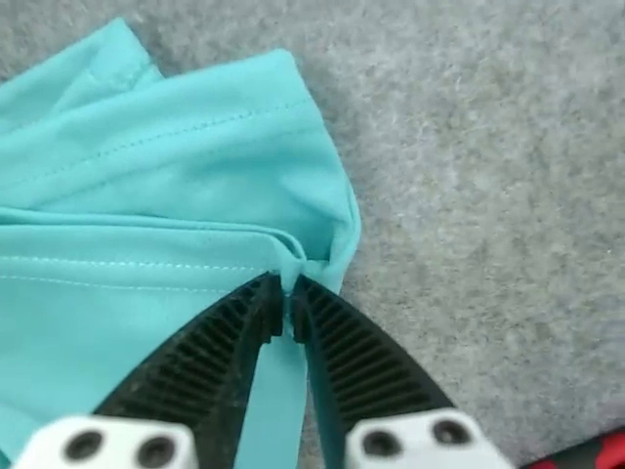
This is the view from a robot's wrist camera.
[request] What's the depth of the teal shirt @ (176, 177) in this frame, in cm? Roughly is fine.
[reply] About 12 cm.
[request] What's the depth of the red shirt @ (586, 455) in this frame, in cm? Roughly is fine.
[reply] About 17 cm.
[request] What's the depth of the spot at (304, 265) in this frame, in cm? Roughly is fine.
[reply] About 13 cm.
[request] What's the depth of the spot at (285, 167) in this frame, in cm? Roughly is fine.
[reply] About 12 cm.
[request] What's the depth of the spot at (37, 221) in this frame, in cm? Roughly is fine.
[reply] About 13 cm.
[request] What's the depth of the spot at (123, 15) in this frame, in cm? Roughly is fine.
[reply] About 11 cm.
